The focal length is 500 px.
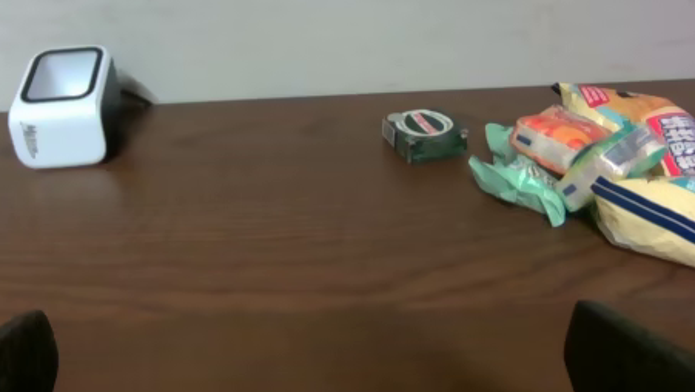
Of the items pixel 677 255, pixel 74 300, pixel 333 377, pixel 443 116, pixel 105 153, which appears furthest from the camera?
pixel 443 116

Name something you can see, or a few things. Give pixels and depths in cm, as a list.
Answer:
- green wrapper [515,185]: 41.9 cm
- yellow-and-white snack bag [677,190]: 35.9 cm
- small dark tape roll [426,133]: 48.5 cm
- orange packet [558,136]: 41.3 cm

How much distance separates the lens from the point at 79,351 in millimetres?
298

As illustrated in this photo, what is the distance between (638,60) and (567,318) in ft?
1.490

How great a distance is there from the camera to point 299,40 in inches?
22.14

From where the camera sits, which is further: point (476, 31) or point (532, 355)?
point (476, 31)

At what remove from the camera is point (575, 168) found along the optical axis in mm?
393

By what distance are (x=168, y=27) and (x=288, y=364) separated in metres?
0.410

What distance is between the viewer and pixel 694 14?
61.6 centimetres

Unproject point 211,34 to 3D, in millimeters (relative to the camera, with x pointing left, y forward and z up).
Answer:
(154, 546, 182)

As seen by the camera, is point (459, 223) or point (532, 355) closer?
point (532, 355)

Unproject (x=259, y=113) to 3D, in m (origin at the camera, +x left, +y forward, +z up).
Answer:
(0.105, 0.581, 0.098)

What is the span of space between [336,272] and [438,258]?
0.246 ft

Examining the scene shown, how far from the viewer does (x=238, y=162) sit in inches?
19.19

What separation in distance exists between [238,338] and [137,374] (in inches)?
2.40

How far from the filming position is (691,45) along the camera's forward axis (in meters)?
0.637

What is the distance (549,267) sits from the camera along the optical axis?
1.203 feet

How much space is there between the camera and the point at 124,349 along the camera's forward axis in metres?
0.300
